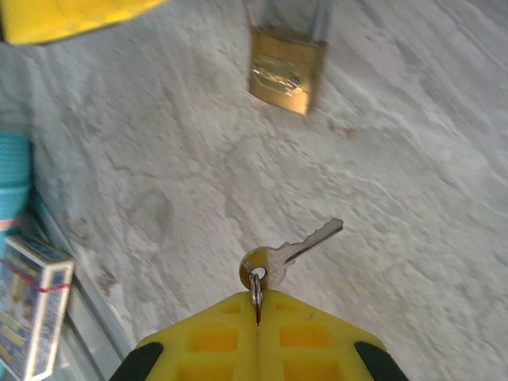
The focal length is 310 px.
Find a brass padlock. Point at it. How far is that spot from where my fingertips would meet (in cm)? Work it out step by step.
Where the fingertips would meet: pixel (258, 308), depth ≈ 9.3 cm
Brass padlock: pixel (288, 47), depth ≈ 10.7 cm
Forward = object depth - fingertip depth = 10.7 - 9.3 = 1.4 cm
Right of the fingertips ≈ 1.1 cm
Down from the fingertips ≈ -8.5 cm
Total distance = √(forward² + right² + down²) = √(1.4² + 1.1² + (-8.5)²) = 8.7 cm
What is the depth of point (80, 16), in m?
0.10
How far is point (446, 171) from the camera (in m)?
0.10
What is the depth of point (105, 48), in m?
0.19
